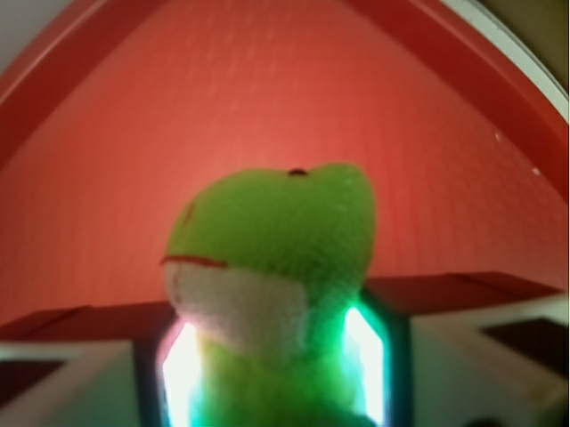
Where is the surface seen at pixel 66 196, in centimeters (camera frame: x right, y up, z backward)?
(-8.1, 0.9, -11.3)

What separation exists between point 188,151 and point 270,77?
46 mm

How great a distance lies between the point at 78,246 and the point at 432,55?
16.5cm

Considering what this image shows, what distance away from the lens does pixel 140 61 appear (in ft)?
0.390

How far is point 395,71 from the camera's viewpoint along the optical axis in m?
0.123

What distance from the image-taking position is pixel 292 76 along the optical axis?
4.76 inches

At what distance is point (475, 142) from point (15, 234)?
0.196 meters

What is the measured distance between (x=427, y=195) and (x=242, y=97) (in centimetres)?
8.6

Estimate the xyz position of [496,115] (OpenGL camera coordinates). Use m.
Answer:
(0.098, 0.044, -0.119)

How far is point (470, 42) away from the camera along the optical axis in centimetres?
10.7

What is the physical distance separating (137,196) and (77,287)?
4.3 cm

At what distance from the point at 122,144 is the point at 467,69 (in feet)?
0.473

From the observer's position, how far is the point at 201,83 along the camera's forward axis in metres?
0.119

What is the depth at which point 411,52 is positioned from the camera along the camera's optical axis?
124mm

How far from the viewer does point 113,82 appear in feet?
0.386

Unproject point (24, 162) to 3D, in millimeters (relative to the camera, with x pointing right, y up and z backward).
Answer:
(-101, 23, -113)

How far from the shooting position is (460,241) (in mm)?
118

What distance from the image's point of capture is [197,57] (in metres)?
0.120
